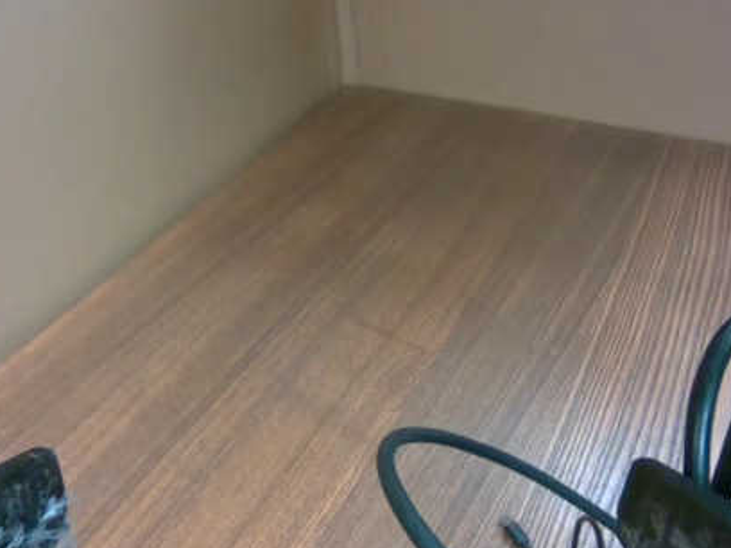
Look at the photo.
the depth at the surface at column 346, row 541? Answer in cm. -> 41.9
Tell me the distance from the viewpoint to the surface at column 271, row 405. Answer in cm. -> 51.5
Compare the depth of the surface at column 459, row 18 and the surface at column 223, row 477; which is closer to the camera? -> surface at column 223, row 477
I want to know how far the surface at column 642, row 196 is from the camera. Answer in cm. -> 69.7
